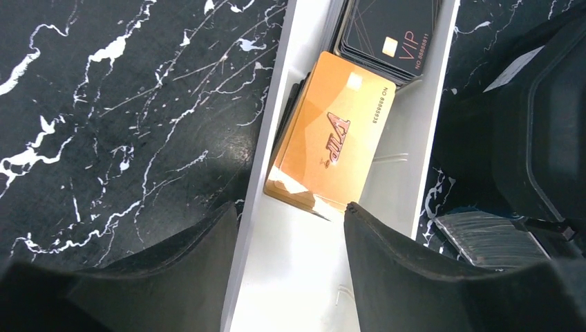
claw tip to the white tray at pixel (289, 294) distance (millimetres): 126
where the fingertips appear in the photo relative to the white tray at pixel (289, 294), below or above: above
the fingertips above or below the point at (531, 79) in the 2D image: below
